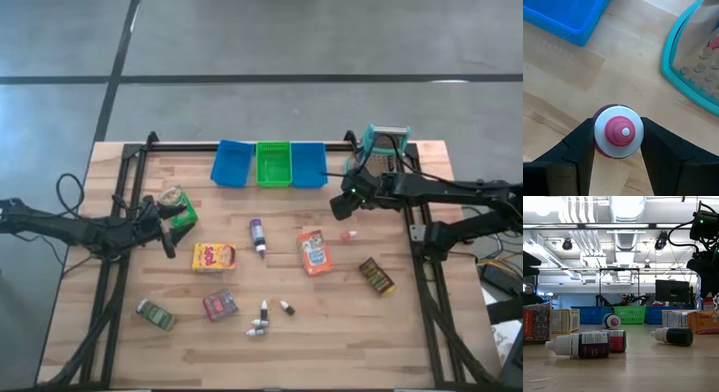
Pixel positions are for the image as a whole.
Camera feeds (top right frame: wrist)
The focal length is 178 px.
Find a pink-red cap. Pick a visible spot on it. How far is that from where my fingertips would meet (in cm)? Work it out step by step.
Where the fingertips would meet: pixel (621, 128), depth: about 10.9 cm
Pink-red cap: pixel (618, 133), depth: about 9.0 cm
Forward = object depth - fingertip depth = 9.0 - 10.9 = -1.9 cm
Right of the fingertips: about -0.3 cm
Down from the fingertips: about 0.0 cm
Straight-line distance = sqrt(forward^2 + right^2 + down^2) = sqrt((-1.9)^2 + (-0.3)^2 + 0.0^2) = 1.9 cm
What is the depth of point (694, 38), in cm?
15.3
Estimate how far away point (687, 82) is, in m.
0.180
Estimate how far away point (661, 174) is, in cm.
7.5
